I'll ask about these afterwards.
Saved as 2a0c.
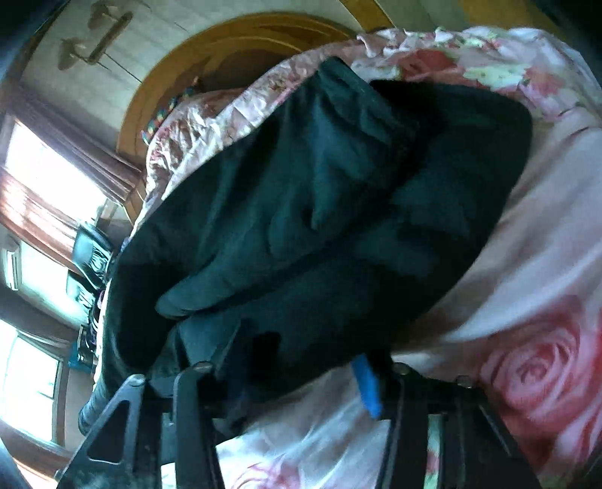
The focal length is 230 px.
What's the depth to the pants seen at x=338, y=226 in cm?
About 11.7 centimetres

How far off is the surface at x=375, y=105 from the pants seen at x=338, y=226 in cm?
About 6.7 centimetres

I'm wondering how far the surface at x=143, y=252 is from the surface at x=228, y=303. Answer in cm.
About 15.6 centimetres

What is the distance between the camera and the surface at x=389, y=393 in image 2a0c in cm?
About 6.4 centimetres

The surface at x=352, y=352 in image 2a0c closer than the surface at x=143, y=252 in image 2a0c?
Yes

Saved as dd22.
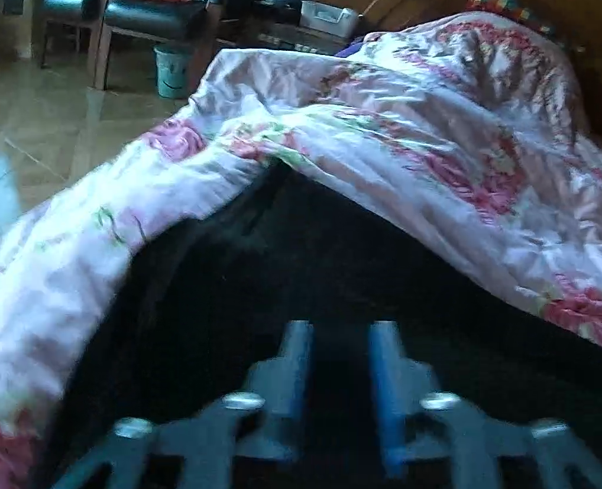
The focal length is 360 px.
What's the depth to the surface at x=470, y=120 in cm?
About 50.8 centimetres

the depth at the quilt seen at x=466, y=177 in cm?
About 43.3 centimetres

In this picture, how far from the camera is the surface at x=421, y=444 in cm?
About 6.8 centimetres

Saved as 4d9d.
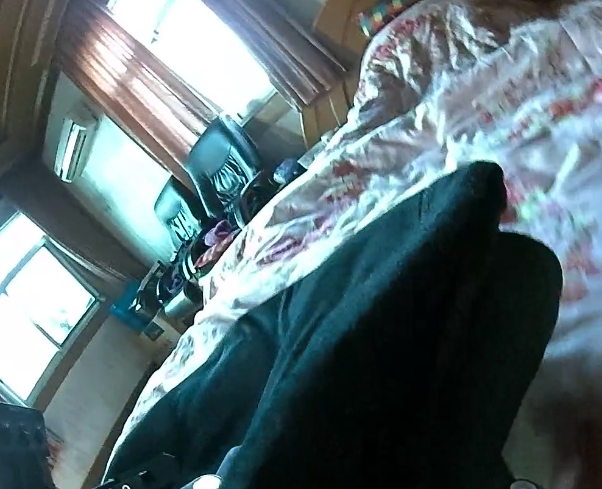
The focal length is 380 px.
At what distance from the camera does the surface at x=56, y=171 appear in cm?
About 312.3 centimetres

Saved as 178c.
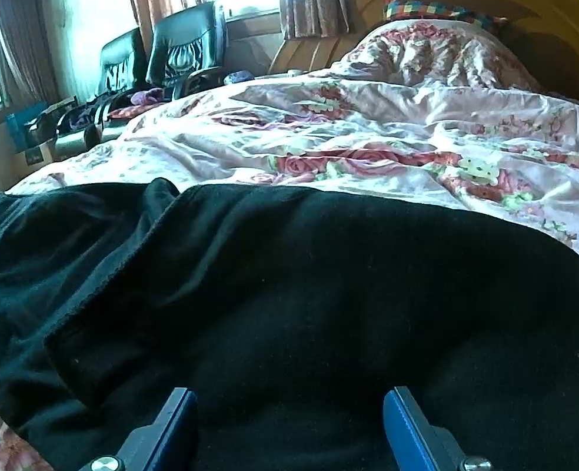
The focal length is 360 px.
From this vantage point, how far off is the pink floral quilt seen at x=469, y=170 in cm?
About 36.4 centimetres

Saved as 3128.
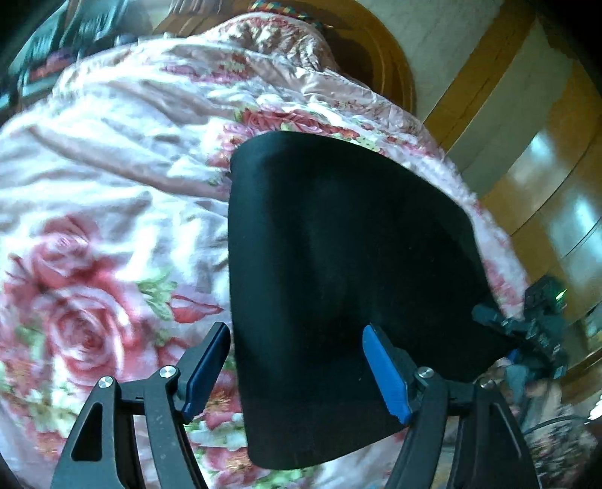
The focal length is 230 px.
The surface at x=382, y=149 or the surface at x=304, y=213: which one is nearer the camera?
The surface at x=304, y=213

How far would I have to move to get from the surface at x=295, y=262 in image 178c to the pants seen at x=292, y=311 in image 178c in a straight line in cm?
About 2.3 centimetres

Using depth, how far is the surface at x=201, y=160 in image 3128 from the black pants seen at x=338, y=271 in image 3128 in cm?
About 18.0 centimetres

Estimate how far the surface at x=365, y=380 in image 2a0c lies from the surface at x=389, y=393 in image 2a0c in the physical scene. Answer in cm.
About 1.5 centimetres

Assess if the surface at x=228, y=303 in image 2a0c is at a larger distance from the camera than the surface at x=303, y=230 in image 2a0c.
Yes

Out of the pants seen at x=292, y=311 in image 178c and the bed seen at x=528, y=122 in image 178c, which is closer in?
The pants

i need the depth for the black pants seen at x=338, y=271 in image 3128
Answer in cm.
About 14.0 centimetres

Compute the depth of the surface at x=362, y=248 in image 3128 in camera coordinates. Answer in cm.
About 15.4 centimetres

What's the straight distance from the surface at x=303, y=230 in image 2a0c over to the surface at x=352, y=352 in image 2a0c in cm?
About 6.9 centimetres

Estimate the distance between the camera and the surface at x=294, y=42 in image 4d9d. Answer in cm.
About 166.1 centimetres

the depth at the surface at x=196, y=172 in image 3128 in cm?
About 19.7 centimetres

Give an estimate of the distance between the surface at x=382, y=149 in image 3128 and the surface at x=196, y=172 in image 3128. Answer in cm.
About 35.1 centimetres

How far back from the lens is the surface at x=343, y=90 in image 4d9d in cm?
About 179.2 centimetres

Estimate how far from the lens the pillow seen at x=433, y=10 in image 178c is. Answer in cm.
About 128.1 centimetres

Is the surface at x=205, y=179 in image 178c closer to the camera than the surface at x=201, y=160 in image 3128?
No

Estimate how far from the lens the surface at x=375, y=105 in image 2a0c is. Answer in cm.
About 9.1 centimetres

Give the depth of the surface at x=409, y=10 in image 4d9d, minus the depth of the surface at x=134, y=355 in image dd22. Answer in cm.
103.2 centimetres

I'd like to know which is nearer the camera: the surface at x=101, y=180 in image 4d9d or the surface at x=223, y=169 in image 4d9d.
The surface at x=223, y=169 in image 4d9d

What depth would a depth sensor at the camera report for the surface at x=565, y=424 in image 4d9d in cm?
About 12.5 centimetres

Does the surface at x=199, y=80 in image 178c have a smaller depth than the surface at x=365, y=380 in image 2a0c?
No

